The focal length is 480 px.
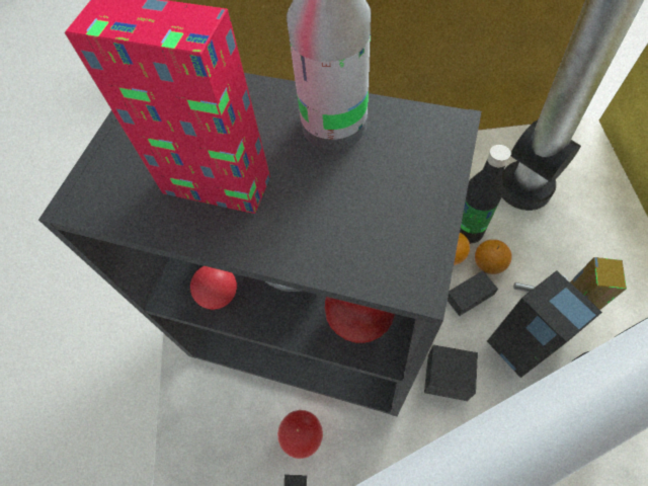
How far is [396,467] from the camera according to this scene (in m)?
0.245

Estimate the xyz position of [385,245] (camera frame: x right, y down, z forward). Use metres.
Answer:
(0.052, 0.002, 0.400)

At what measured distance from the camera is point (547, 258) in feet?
2.885

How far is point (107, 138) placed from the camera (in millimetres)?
476

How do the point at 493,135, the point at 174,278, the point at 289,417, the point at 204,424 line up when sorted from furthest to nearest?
1. the point at 493,135
2. the point at 204,424
3. the point at 289,417
4. the point at 174,278

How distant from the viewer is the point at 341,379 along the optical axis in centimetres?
78.2

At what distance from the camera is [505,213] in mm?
931

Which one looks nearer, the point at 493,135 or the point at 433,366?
the point at 433,366

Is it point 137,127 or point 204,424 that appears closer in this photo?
point 137,127

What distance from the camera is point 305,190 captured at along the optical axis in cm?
43.2

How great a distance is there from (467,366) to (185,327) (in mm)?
445

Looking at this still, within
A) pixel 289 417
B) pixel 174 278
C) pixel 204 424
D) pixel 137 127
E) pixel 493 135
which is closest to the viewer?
pixel 137 127

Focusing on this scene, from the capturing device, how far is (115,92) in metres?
0.326

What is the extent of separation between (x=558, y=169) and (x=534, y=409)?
26.61 inches

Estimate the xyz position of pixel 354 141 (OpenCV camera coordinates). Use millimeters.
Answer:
(29, -97, 452)

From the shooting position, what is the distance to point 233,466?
739mm

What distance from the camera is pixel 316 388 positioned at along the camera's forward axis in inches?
30.60

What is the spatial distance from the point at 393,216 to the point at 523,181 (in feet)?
1.914

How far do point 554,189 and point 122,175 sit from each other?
2.570 feet

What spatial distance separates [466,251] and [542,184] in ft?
0.676

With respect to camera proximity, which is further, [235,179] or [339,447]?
[339,447]

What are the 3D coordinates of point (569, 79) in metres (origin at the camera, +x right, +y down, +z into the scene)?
(0.337, -0.225, 0.653)

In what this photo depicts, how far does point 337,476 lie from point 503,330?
33.9 cm
